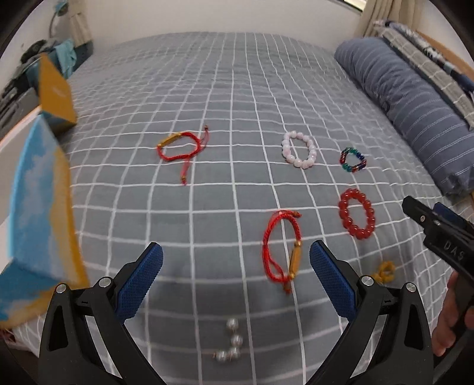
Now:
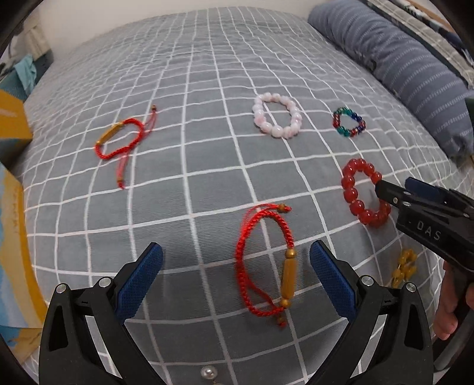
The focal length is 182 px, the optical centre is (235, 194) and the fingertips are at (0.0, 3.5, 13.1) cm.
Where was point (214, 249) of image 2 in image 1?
[249, 234]
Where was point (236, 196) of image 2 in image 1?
[266, 202]
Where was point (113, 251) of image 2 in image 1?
[173, 227]
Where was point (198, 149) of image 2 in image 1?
[242, 167]
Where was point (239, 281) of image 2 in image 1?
[264, 257]
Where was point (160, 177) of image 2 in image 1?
[215, 182]
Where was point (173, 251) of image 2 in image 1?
[222, 232]
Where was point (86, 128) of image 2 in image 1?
[144, 129]
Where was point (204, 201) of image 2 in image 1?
[245, 202]
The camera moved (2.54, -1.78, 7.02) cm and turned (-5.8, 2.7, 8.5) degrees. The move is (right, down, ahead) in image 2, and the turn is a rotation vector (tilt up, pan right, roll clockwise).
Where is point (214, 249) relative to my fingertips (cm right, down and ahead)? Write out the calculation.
In image 1: (249, 234)
Lens distortion: small
Corrected for the turn = (249, 234) rotated by (5.8, -2.7, -8.5) degrees = (245, 213)
Parallax in y = 213 − 249 = -36 px
Pixels from centre = 213 − 194 = 19 px
Depth = (focal length × move down − pixels from centre × move ahead) ÷ parallax = (182 × (-1.78) − 19 × 7.02) ÷ (-36) = (-323.96 − 133.38) ÷ (-36) = -457.34 ÷ (-36) = 12.7 cm
Right of the camera ≈ -1.5 cm
Down from the camera ≈ 4.0 cm
From the fingertips = (right, down, depth) − fingertips = (-1.5, 4.0, 12.7) − (0.0, 3.5, 13.1) = (-1.5, 0.5, -0.4) cm
Between the fingers? yes
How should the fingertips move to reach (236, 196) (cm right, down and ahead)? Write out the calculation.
In image 1: (266, 202)
Lens distortion: small
Corrected for the turn = (266, 202) rotated by (5.8, -2.7, -8.5) degrees = (257, 180)
Parallax in x = 257 − 236 = 21 px
Pixels from centre = 257 − 235 = 22 px
Depth = (focal length × move right − pixels from centre × move ahead) ÷ parallax = (182 × 2.54 − 22 × 7.02) ÷ 21 = (462.28 − 154.44) ÷ 21 = 307.84 ÷ 21 = 14.7 cm
Right of the camera = (x − centre x) × depth ÷ focal length = (236 − 235) × 14.7 ÷ 182 = 0.1 cm
Down from the camera = (y − centre y) × depth ÷ focal length = (196 − 194) × 14.7 ÷ 182 = 0.2 cm
From the fingertips = (right, down, depth) − fingertips = (0.1, 0.2, 14.7) − (0.0, 3.5, 13.1) = (0.1, -3.3, 1.6) cm
Between the fingers? no
